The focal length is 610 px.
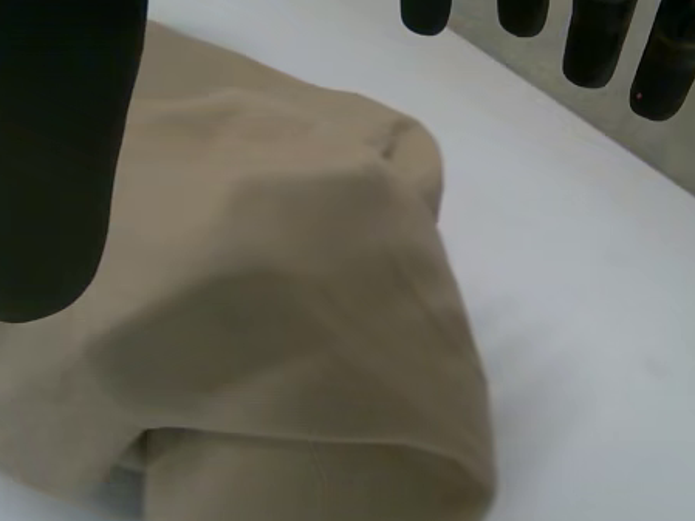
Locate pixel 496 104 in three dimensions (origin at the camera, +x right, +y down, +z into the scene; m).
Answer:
(0.163, -0.172, 0.656)

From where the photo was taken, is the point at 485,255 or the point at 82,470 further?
the point at 485,255

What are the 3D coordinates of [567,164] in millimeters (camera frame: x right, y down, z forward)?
(217, -95, 584)

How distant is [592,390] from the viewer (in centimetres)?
33.1

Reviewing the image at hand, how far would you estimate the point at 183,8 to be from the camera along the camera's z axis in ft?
2.116

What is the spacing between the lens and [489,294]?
37.5 cm

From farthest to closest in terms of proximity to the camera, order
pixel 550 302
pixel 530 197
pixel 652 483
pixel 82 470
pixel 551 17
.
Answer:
pixel 551 17
pixel 530 197
pixel 550 302
pixel 652 483
pixel 82 470

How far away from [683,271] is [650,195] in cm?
13.7

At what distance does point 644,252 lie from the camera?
1.576 feet

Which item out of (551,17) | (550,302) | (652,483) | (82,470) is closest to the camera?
(82,470)

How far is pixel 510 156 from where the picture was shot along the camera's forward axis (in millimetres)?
564

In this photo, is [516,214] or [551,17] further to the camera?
[551,17]

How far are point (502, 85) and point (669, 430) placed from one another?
1.590 ft

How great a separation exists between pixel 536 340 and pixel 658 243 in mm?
229

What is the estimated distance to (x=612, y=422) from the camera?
31.6 cm

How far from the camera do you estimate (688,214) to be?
580 millimetres

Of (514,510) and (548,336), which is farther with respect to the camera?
(548,336)

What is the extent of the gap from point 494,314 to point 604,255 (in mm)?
147

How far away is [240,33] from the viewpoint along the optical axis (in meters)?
0.642

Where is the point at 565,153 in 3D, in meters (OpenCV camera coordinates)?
(0.223, -0.109, 0.605)

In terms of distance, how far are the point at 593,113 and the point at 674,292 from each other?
325 millimetres

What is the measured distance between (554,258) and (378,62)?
1.128 feet

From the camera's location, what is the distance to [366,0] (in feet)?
2.601
